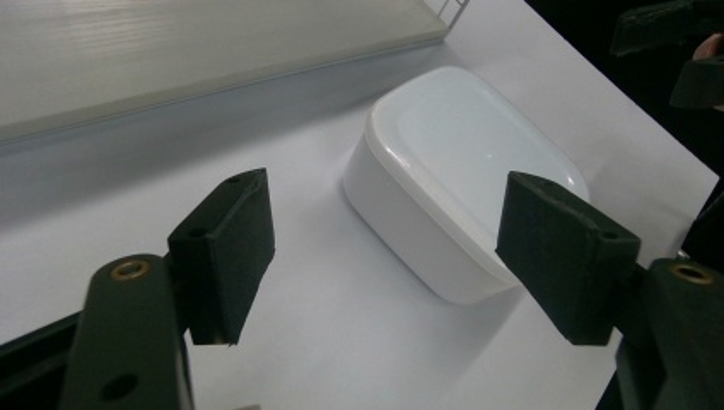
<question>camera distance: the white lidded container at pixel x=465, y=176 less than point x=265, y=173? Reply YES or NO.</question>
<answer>NO</answer>
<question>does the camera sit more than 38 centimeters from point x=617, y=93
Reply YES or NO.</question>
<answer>YES</answer>
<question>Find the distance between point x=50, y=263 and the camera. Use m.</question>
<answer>Roughly 0.161 meters from the viewpoint.</answer>
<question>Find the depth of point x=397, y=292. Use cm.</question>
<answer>21.6 centimeters.</answer>
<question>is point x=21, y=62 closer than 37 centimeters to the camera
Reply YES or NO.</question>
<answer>YES</answer>
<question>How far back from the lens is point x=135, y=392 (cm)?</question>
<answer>The depth is 4.8 centimeters.</answer>
